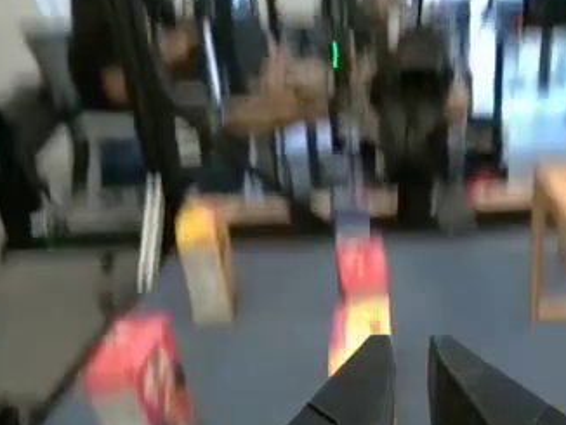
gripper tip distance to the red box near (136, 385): 32.4 centimetres
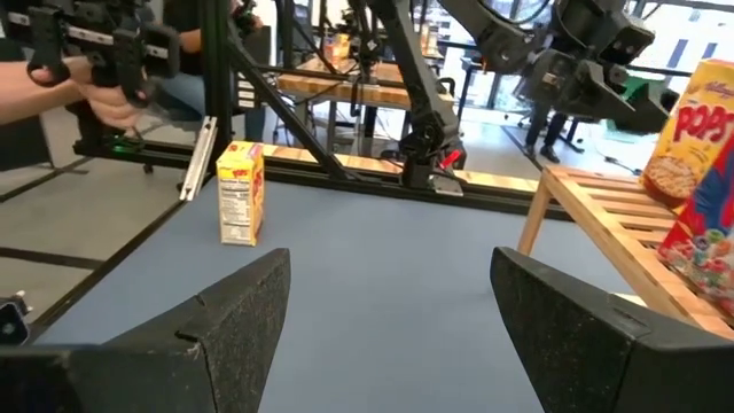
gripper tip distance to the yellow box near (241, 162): 38.0 centimetres
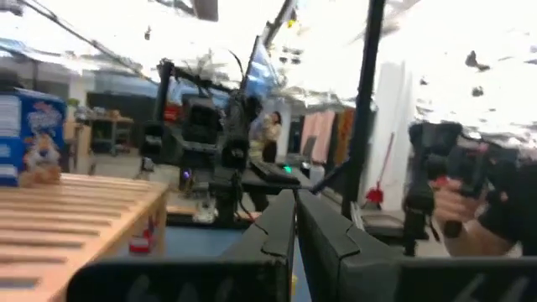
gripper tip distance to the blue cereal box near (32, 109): 42.2 centimetres
